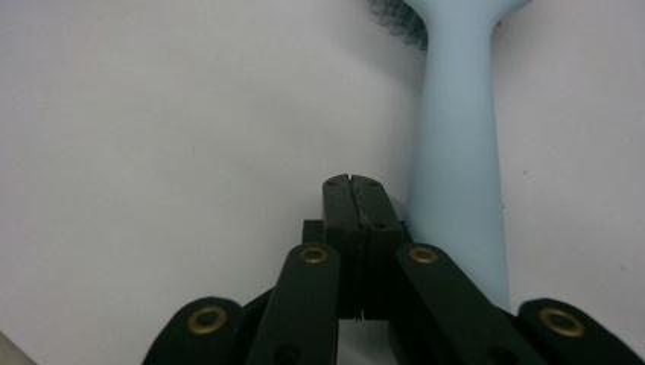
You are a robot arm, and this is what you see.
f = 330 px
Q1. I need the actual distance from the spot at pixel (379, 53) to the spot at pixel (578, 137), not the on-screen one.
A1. Roughly 8.4 cm.

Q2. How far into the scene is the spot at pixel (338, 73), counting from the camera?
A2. Roughly 13.6 cm.

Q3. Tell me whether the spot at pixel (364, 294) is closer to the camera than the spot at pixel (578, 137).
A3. Yep.

